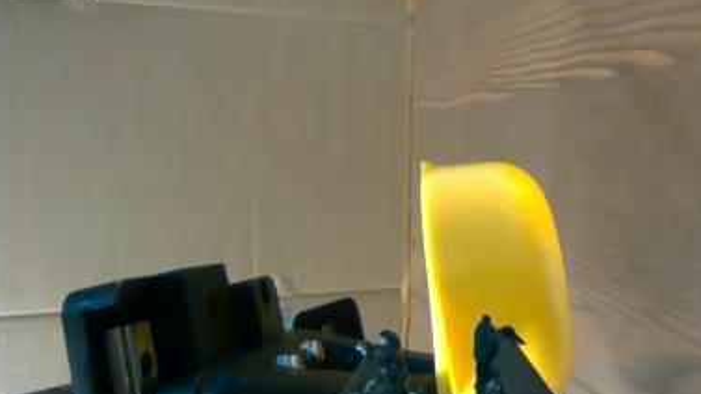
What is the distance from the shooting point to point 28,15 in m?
0.750

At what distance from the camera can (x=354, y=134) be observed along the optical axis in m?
0.852

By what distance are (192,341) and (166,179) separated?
0.674 m

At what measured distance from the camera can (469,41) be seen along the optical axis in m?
0.669

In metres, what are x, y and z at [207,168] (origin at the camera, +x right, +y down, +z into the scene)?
(-0.183, -0.039, 0.810)

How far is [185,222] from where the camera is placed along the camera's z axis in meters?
0.811

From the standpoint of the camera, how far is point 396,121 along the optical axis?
2.841 ft

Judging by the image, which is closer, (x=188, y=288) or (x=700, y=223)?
(x=188, y=288)

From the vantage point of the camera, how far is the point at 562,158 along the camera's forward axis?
1.623 ft

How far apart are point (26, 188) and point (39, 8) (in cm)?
21.5

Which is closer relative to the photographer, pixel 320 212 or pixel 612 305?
pixel 612 305

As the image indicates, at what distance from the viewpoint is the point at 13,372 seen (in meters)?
0.780

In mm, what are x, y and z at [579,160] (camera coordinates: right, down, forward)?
(187, -30, 473)

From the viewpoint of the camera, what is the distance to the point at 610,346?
0.440 m

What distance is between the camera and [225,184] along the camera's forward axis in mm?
818

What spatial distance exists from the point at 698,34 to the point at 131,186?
2.180 ft

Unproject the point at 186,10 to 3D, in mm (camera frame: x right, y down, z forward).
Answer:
(-206, -239, 787)

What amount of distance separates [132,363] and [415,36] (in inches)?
29.99

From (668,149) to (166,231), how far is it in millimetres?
621

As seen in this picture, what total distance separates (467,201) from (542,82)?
0.421 m

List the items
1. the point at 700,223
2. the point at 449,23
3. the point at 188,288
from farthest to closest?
the point at 449,23 → the point at 700,223 → the point at 188,288

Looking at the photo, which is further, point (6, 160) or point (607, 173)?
point (6, 160)

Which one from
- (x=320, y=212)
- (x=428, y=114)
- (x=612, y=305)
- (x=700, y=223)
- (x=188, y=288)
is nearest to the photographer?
(x=188, y=288)
